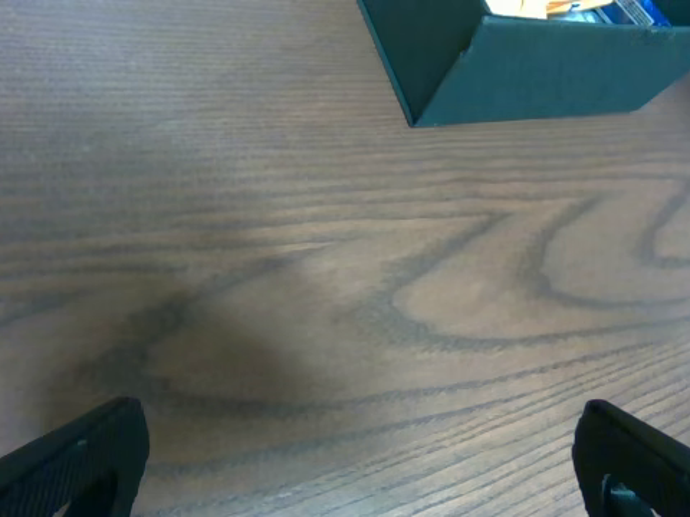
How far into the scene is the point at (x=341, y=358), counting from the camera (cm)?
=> 20.7
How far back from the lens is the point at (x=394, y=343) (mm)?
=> 217
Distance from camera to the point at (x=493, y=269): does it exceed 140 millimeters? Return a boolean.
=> true
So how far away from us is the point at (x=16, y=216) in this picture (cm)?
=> 18.9
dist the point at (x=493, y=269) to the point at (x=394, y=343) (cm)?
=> 7.6
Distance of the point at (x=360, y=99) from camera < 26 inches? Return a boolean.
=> true
